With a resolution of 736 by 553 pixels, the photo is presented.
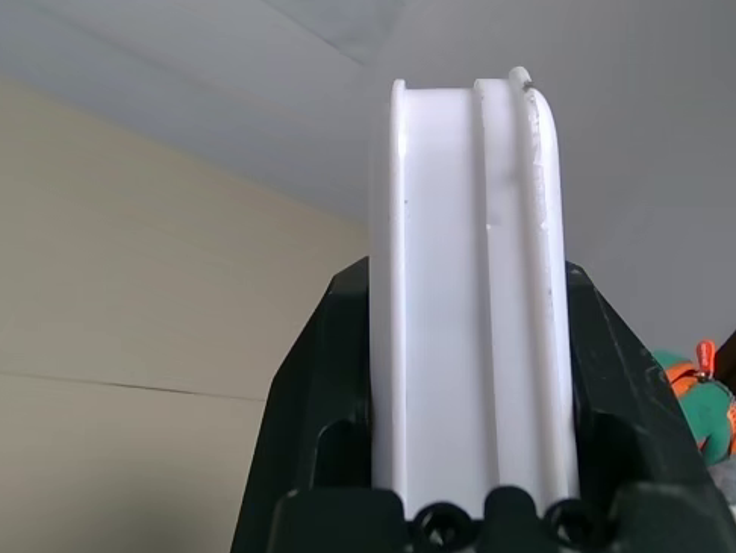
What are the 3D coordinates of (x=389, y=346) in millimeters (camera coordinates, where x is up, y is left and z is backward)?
(-9, -3, -81)

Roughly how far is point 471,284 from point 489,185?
1.5 centimetres

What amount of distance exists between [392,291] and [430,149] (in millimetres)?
23

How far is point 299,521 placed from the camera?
6.4 centimetres

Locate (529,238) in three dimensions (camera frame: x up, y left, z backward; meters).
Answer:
(0.005, -0.023, -0.083)

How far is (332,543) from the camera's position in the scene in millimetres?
61

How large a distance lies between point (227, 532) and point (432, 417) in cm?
37.8

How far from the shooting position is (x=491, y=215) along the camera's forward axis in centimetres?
8.5

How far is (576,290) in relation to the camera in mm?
93

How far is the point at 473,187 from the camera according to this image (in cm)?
8.7

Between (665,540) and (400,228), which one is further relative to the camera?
(400,228)

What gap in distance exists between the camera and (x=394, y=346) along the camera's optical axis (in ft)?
0.266

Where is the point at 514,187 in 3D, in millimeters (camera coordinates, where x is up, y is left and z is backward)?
(13, -21, -86)

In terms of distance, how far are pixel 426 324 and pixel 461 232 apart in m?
0.014

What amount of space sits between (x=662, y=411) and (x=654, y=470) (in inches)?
0.41

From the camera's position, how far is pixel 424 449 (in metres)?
0.078

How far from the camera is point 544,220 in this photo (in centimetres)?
8.3

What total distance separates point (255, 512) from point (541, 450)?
0.036 m

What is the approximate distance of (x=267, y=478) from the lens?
7.3cm

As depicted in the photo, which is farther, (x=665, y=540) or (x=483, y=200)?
(x=483, y=200)

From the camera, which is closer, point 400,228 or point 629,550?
point 629,550
